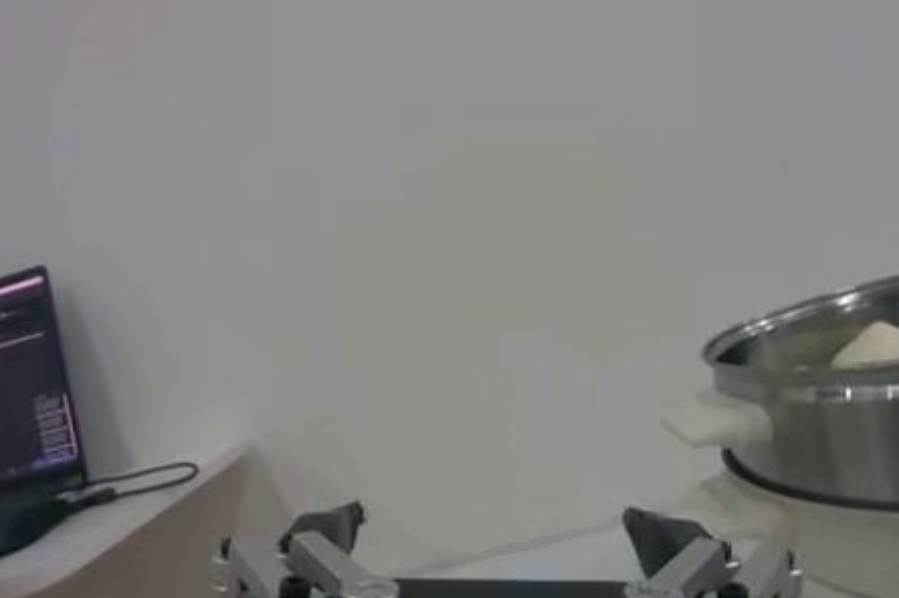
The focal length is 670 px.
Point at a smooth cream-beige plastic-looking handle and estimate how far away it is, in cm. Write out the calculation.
Pixel: (720, 423)
Edges: (663, 421), (766, 415)
Size in the image = sqrt((766 - 663)^2 + (421 - 415)^2) = 103 px
Real size: about 6.0 cm
Distance = focal length * real size / size in the image = 670 * 6.0 / 103 = 39.0 cm
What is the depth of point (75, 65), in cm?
73.6
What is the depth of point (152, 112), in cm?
73.4
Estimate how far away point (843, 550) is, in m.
0.34
